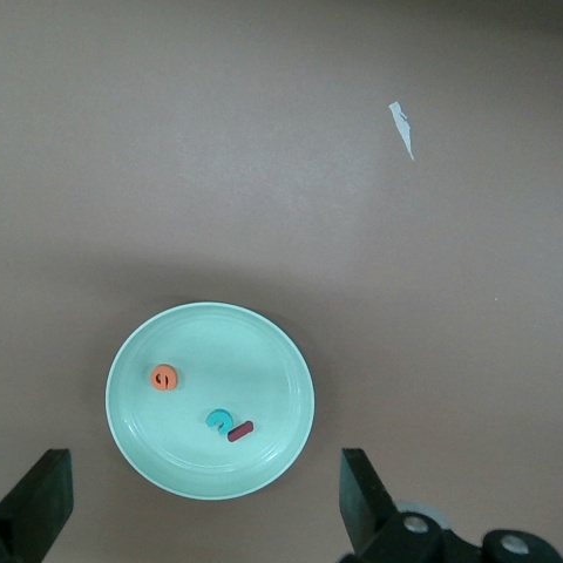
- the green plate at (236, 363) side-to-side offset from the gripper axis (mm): right 10
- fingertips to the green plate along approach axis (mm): 277
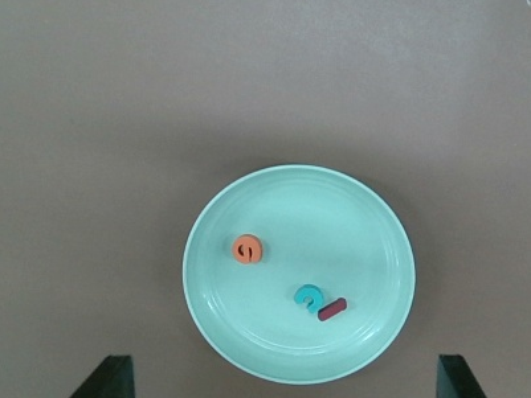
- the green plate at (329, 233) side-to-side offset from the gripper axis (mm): right 18
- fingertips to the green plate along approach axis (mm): 284
